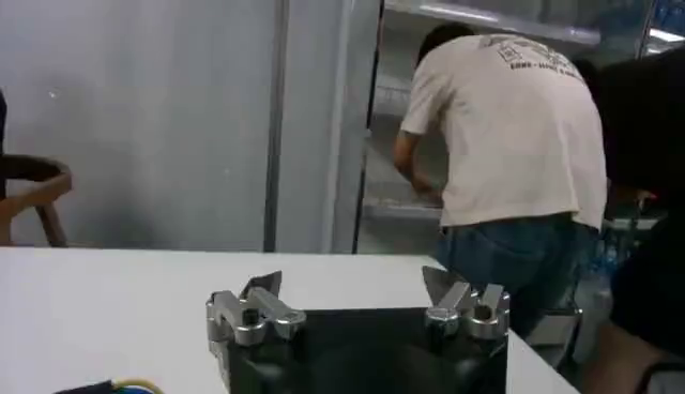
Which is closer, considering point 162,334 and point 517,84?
point 162,334

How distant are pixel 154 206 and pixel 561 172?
174.6 cm

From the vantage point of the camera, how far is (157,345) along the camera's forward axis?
1.208ft

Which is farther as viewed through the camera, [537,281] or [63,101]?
[63,101]

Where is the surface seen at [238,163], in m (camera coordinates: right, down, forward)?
(-0.547, -0.204, 1.784)

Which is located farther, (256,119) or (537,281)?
(256,119)

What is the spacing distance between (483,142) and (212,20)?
4.736 feet

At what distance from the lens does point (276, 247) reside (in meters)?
1.922

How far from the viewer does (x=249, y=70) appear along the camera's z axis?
1.695 meters

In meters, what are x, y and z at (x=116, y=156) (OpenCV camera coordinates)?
(-1.096, -0.223, 1.669)

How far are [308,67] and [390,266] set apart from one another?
4.496 feet

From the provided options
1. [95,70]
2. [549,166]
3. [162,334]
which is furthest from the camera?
[95,70]

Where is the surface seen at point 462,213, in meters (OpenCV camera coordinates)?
(0.241, 0.020, 0.735)

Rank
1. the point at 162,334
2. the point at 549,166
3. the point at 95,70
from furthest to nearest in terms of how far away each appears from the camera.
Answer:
the point at 95,70
the point at 549,166
the point at 162,334

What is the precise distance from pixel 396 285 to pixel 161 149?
1.551 meters

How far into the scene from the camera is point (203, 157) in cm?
174.7

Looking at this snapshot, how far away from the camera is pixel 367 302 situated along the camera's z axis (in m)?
0.500

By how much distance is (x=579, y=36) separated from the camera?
1348 millimetres

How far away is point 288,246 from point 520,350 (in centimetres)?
159.9

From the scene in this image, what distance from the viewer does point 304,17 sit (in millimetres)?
1673

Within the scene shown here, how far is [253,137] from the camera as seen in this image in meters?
1.769

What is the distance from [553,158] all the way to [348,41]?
1.112 m

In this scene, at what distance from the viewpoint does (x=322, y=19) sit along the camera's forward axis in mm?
1688
